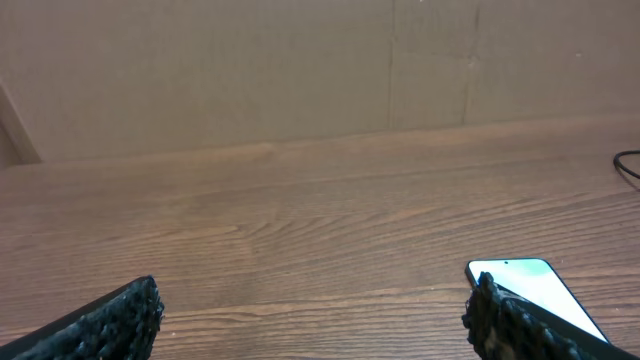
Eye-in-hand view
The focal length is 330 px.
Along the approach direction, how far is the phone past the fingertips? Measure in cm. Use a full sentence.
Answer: The axial distance from the jaws to the phone is 15.1 centimetres.
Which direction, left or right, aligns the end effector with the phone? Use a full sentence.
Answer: In this image, the phone sits on the gripper's right.
